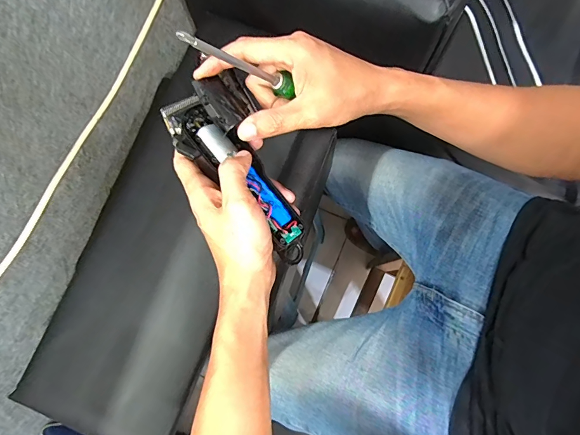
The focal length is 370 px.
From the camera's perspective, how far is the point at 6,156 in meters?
0.427

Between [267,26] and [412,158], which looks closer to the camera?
[267,26]

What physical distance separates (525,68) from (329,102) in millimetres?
479

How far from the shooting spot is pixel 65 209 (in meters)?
0.546

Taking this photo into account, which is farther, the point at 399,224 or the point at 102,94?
the point at 399,224

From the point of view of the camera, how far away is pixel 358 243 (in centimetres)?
110.6

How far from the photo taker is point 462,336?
45.5cm

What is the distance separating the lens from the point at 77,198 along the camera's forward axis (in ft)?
1.831

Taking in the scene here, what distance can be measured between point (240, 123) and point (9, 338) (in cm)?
50.9

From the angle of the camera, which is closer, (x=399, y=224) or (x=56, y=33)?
(x=56, y=33)

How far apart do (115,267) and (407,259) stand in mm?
435

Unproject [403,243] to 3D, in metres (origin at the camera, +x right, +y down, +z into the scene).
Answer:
(0.183, 0.043, 0.596)

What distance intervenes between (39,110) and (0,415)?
512 mm

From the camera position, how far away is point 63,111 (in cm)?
47.8

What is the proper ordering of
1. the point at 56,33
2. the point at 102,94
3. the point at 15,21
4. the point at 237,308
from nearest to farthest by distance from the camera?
1. the point at 237,308
2. the point at 15,21
3. the point at 56,33
4. the point at 102,94

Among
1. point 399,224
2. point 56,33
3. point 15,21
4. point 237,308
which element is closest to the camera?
point 237,308

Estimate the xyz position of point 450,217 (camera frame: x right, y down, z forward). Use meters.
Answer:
(0.236, 0.000, 0.540)

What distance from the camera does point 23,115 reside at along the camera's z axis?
0.428m

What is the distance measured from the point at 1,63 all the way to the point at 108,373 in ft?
1.192

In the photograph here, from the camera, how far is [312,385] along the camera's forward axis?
0.505 metres

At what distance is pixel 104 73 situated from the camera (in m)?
0.517

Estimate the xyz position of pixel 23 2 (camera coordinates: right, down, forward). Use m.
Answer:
(-0.275, -0.222, 0.381)

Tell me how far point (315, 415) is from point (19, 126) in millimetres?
516
